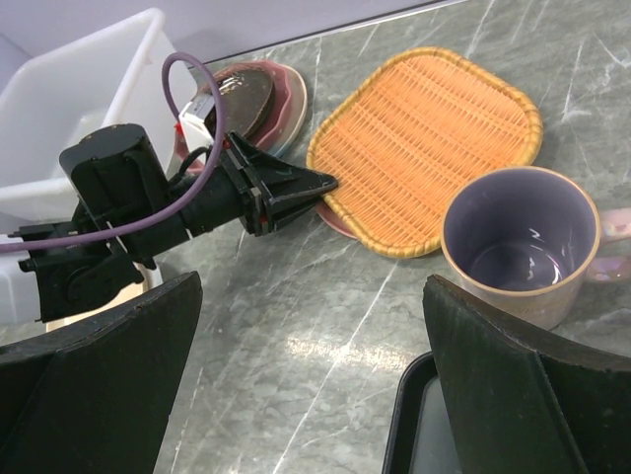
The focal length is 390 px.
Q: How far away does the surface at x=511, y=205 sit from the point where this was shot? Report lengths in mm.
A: 278
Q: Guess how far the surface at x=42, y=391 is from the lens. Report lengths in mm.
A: 67
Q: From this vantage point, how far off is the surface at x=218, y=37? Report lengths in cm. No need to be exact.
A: 66
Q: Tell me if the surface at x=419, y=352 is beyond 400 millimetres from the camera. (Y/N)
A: N
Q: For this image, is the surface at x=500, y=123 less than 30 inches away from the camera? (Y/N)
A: Y
